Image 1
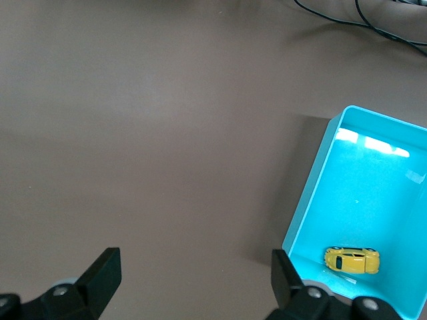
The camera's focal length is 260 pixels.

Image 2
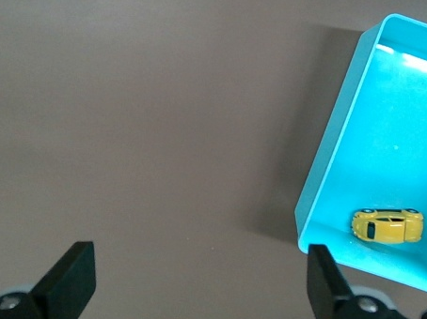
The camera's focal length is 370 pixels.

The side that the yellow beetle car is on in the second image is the right.
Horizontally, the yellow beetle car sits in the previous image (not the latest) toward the right.
